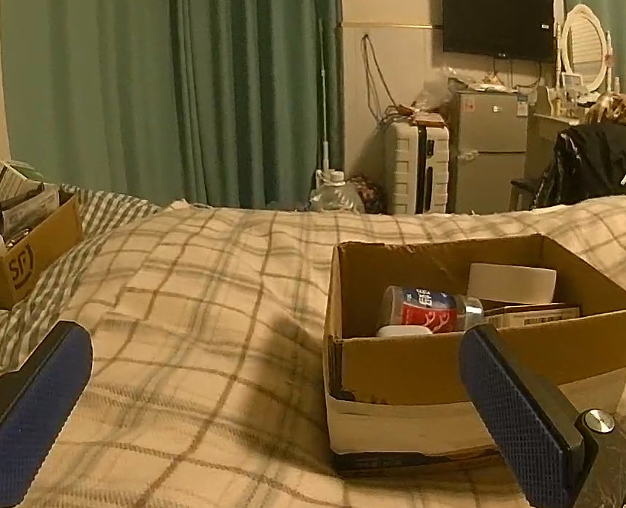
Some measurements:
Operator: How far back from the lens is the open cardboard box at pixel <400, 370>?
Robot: The open cardboard box at pixel <400, 370> is at a depth of 24.1 centimeters.
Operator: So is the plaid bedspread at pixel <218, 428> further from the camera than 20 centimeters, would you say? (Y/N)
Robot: Y
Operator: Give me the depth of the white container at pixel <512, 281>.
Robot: The white container at pixel <512, 281> is at a depth of 34.0 centimeters.
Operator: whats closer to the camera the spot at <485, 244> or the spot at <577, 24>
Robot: Depth-wise, of the spot at <485, 244> and the spot at <577, 24>, the nearer is the spot at <485, 244>.
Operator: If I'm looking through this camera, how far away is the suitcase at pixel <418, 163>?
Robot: The suitcase at pixel <418, 163> sits 203.6 centimeters from the camera.
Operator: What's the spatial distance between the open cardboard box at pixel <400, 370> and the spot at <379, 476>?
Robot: The distance of the open cardboard box at pixel <400, 370> from the spot at <379, 476> is about 8.5 centimeters.
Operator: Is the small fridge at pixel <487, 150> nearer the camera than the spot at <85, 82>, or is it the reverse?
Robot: In the comparison between the small fridge at pixel <487, 150> and the spot at <85, 82>, the closer to the camera is the spot at <85, 82>.
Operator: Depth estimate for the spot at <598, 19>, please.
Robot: The depth of the spot at <598, 19> is 202.0 centimeters.
